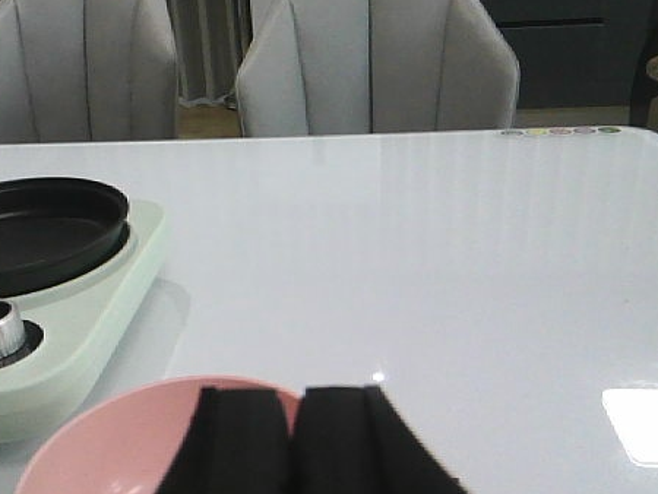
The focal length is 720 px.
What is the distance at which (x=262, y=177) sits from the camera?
78.7cm

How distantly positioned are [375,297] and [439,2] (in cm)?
90.1

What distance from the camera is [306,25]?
1.295m

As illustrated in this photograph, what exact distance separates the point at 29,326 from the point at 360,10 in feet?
3.522

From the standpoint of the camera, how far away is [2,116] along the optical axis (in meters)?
1.558

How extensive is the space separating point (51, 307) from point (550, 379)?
297 mm

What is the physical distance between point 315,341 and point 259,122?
82.2 cm

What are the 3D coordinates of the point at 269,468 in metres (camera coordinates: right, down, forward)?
(-0.007, 0.027, 0.089)

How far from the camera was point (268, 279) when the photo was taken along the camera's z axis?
56.4cm

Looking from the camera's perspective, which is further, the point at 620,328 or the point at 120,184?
the point at 120,184

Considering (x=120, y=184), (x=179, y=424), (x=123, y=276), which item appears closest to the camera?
(x=179, y=424)

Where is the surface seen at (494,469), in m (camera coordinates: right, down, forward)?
(0.083, 0.112, 0.372)

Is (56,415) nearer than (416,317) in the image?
Yes

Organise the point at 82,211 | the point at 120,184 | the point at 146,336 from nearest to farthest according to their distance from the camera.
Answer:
the point at 146,336
the point at 82,211
the point at 120,184

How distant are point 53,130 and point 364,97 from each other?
76.3 centimetres

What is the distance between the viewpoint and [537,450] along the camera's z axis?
38.6cm

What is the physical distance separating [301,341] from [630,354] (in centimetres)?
20.5

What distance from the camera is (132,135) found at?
159.8cm

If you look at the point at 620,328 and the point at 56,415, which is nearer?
the point at 56,415

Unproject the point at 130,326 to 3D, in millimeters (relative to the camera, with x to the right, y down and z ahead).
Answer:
(-140, 57, 502)

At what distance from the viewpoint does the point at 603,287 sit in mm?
545

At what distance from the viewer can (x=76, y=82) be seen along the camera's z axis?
1.608 m

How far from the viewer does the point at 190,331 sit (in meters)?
0.498
